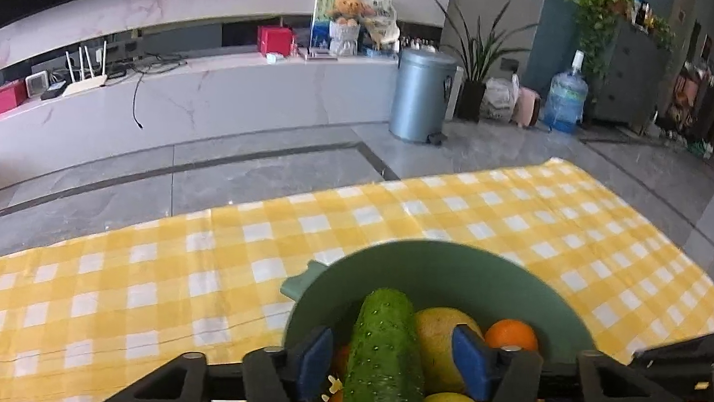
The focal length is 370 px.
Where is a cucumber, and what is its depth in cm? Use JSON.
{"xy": [383, 391], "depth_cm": 15.0}
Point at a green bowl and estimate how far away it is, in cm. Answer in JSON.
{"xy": [435, 273], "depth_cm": 27.5}
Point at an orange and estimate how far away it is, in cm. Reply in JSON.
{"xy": [509, 331], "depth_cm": 24.2}
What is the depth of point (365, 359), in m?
0.171
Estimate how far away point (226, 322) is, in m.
0.276
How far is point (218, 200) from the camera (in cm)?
108.5
